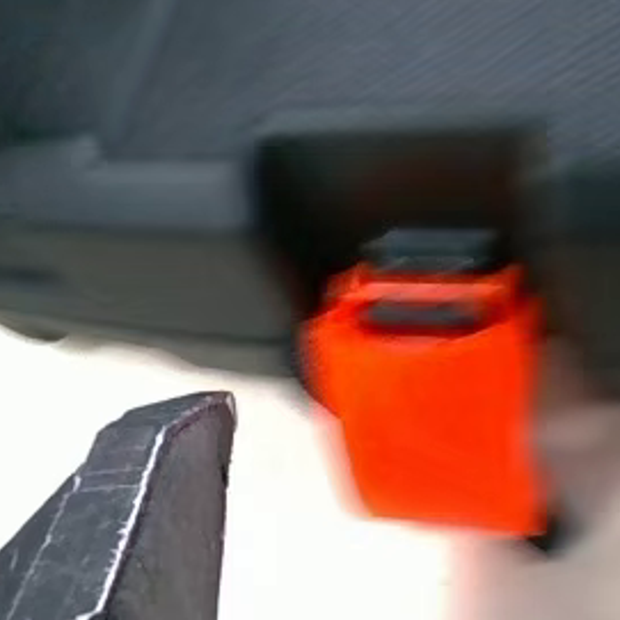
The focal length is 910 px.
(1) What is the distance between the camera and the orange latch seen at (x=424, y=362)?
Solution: 11 centimetres
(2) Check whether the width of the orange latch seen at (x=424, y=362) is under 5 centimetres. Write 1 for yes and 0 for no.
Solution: 1
